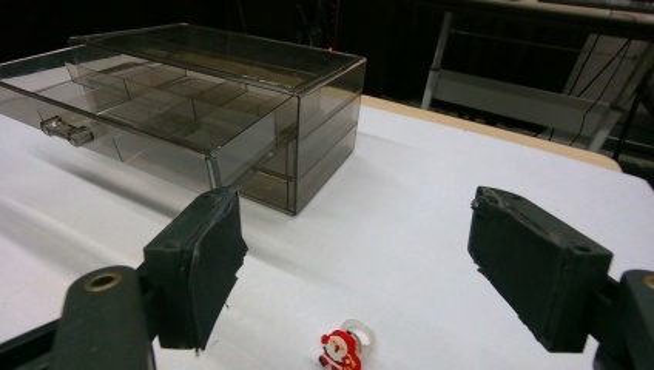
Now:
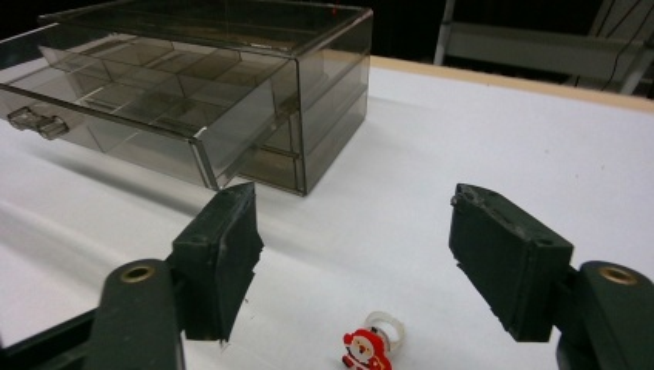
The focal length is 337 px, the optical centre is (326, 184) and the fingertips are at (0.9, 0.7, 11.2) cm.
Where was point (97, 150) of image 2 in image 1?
[117, 159]
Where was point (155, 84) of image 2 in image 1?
[170, 105]
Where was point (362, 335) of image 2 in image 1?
[338, 335]
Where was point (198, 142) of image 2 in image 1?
[213, 159]
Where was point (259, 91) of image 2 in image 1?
[265, 120]
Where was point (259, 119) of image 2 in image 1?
[262, 144]
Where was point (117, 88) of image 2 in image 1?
[135, 106]
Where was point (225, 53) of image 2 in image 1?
[234, 84]
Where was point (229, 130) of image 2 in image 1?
[235, 151]
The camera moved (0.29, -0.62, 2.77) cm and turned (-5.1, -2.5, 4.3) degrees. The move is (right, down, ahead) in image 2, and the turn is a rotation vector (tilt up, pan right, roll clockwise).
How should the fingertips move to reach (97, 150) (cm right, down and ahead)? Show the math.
Match in image 1: (117, 159)
Lens distortion: small
Corrected for the turn = (117, 159) rotated by (5.1, 2.5, -4.3) degrees = (133, 145)
Disparity in x = 133 - 97 = 36 px
Pixels from centre = 133 - 326 = -193 px
Depth = (focal length * move right - pixels from centre * move ahead) / disparity = (337 * 0.29 - (-193) * 2.77) / 36 = (97.73 - (-534.61)) / 36 = 632.34 / 36 = 17.6 cm
Right of the camera = (x - centre x) * depth / focal length = (97 - 326) * 17.6 / 337 = -12.0 cm
Down from the camera = (y - centre y) * depth / focal length = (150 - 184) * 17.6 / 337 = -1.8 cm
From the fingertips = (right, down, depth) - fingertips = (-12.0, -1.8, 17.6) - (0.9, 0.7, 11.2) = (-12.9, -2.5, 6.4) cm
Is that point where the fingertips would close? no
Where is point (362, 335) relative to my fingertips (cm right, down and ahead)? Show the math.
Match in image 1: (338, 335)
Lens distortion: small
Corrected for the turn = (338, 335) rotated by (5.1, 2.5, -4.3) degrees = (362, 299)
Disparity in y = 299 - 335 = -36 px
Pixels from centre = 299 - 184 = 115 px
Depth = (focal length * move down - pixels from centre * move ahead) / disparity = (337 * (-0.62) - 115 * 2.77) / (-36) = (-208.94 - 318.55) / (-36) = -527.49 / (-36) = 14.7 cm
Right of the camera = (x - centre x) * depth / focal length = (362 - 326) * 14.7 / 337 = 1.6 cm
Down from the camera = (y - centre y) * depth / focal length = (335 - 184) * 14.7 / 337 = 6.6 cm
From the fingertips = (right, down, depth) - fingertips = (1.6, 6.6, 14.7) - (0.9, 0.7, 11.2) = (0.7, 5.9, 3.5) cm
Is that point where the fingertips would close? no
